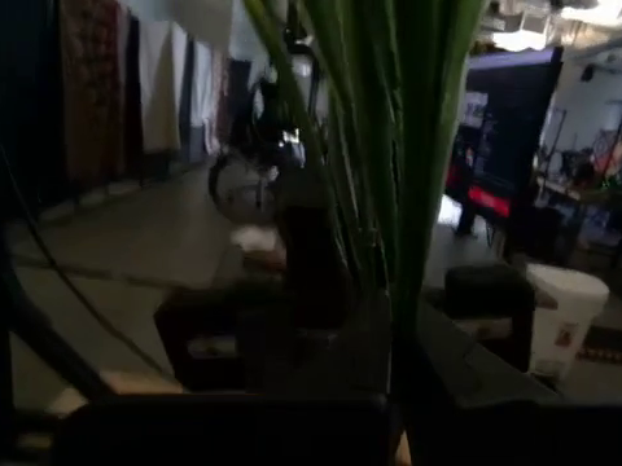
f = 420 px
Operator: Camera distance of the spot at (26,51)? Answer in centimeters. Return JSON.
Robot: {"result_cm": 285.6}
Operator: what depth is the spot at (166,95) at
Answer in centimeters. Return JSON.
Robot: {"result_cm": 422.8}
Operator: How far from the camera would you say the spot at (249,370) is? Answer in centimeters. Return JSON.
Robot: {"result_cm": 22.0}
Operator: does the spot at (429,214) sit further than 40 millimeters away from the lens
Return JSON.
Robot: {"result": true}
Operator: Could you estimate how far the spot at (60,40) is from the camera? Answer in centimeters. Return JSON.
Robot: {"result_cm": 305.5}
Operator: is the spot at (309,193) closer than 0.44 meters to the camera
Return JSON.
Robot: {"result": true}
